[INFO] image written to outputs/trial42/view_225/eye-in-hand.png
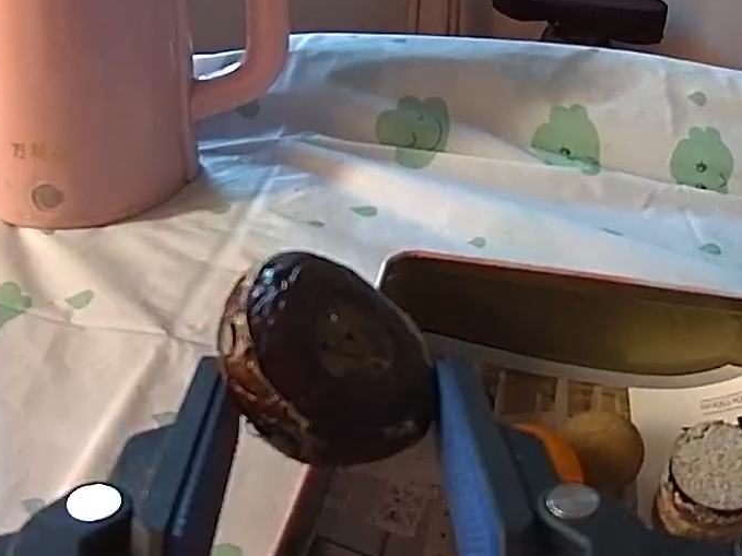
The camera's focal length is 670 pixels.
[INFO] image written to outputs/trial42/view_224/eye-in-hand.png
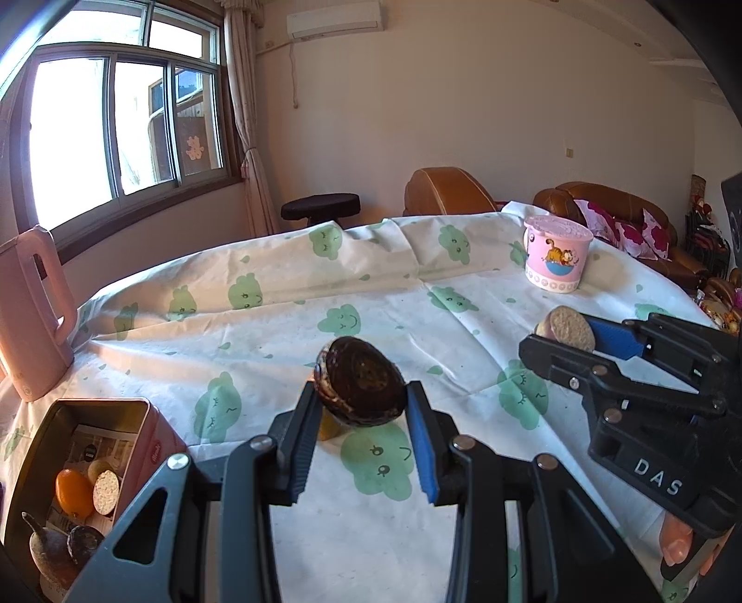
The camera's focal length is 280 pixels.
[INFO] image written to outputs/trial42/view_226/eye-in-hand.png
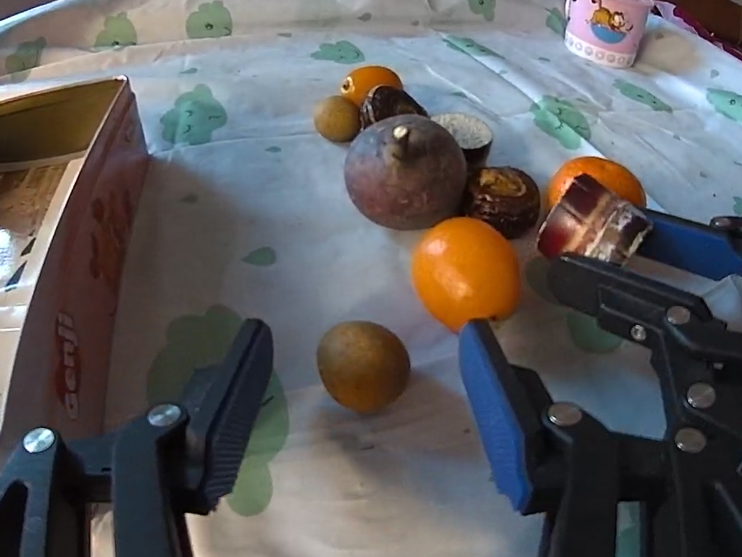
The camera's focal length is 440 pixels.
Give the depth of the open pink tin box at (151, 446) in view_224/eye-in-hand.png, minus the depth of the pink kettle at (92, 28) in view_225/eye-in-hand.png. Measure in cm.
-17.7 cm.

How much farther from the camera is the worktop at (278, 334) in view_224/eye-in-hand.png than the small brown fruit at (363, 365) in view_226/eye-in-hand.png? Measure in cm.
17.2 cm.

